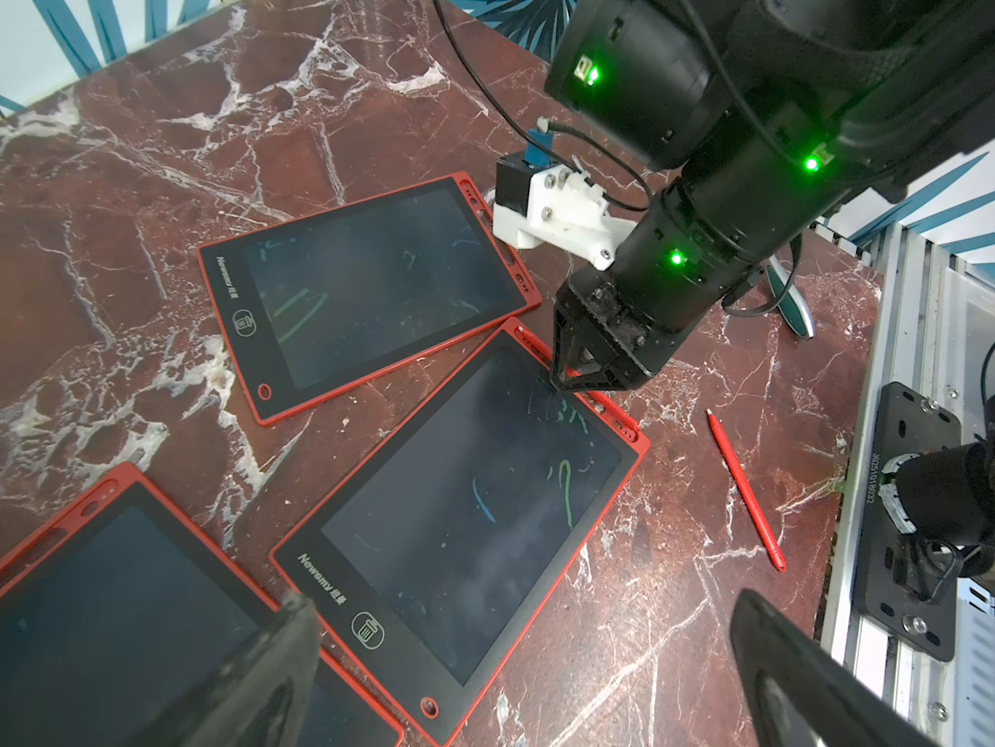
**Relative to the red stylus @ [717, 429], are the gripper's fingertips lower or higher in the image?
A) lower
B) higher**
A)

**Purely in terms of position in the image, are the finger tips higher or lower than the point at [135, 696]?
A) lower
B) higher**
B)

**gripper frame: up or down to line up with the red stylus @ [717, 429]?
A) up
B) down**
B)

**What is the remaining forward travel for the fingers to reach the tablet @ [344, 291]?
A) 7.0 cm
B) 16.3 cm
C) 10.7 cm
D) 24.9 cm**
D)

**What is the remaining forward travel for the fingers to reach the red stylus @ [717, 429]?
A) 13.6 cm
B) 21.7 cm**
B)

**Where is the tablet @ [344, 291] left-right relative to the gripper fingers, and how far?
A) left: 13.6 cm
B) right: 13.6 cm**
A)

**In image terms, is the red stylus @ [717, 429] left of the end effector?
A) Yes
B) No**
B)

